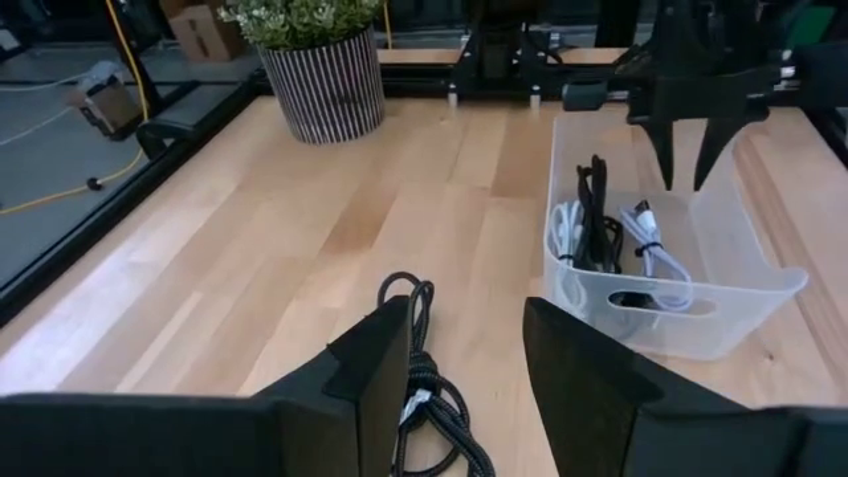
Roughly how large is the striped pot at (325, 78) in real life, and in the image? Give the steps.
True size ≈ 12.6 cm
Edge pixels: (278, 100), (381, 79)
Apparent size = √((381 - 278)² + (100 - 79)²) = 105 px
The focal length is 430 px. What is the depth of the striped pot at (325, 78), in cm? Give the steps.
Depth = focal length · true size / apparent size = 430 · 12.6 / 105 = 51.6 cm
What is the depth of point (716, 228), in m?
0.35
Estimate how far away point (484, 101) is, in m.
0.58
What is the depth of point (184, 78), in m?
3.46
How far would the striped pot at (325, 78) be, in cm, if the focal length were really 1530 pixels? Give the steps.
Depth = focal length · true size / apparent size = 1530 · 12.6 / 105 = 183.6 cm
